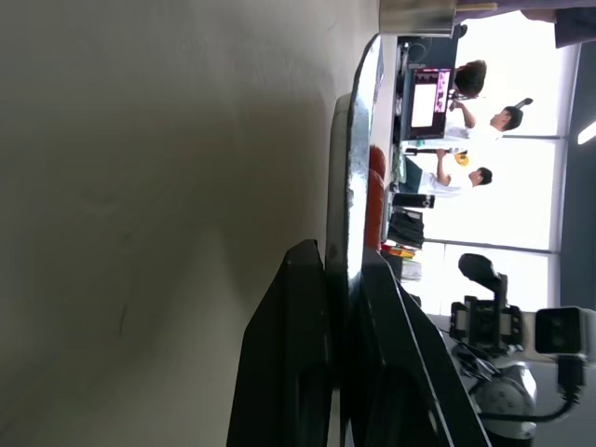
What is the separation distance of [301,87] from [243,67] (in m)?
0.04

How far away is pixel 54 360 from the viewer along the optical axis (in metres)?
0.06

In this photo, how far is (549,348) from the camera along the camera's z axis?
1.066 feet

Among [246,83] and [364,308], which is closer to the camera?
[364,308]

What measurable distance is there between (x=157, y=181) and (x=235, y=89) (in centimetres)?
3.9

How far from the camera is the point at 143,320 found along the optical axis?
79 mm

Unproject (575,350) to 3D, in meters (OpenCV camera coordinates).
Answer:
(0.242, 0.110, 0.314)

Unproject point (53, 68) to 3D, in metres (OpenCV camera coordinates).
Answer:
(-0.037, -0.024, 0.056)

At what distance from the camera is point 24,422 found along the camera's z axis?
60mm

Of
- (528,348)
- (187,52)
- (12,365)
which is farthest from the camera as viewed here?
(528,348)

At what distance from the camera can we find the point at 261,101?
116 millimetres

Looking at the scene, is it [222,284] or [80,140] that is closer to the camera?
[80,140]

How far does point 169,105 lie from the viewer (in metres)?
0.08

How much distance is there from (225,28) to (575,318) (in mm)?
374

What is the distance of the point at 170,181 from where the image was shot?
8.1cm

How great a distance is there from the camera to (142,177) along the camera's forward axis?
73mm

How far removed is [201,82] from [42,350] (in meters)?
0.07

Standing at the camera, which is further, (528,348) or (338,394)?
(528,348)

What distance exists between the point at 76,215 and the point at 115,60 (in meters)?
0.03

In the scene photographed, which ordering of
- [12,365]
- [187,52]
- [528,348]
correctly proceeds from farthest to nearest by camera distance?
[528,348]
[187,52]
[12,365]

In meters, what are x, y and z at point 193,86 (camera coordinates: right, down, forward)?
(-0.025, -0.033, 0.086)

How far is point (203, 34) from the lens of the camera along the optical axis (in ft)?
0.28
